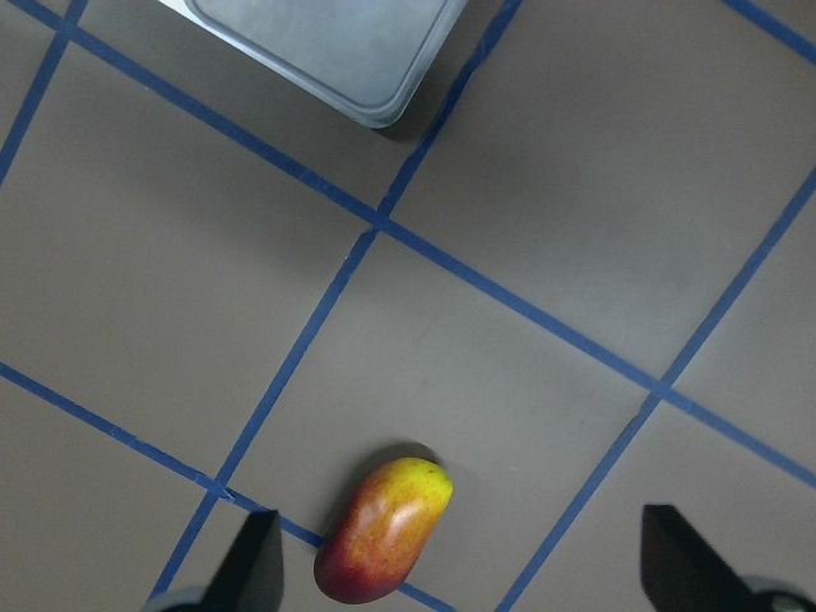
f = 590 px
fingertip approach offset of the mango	22.7 cm
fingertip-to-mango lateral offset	2.3 cm left
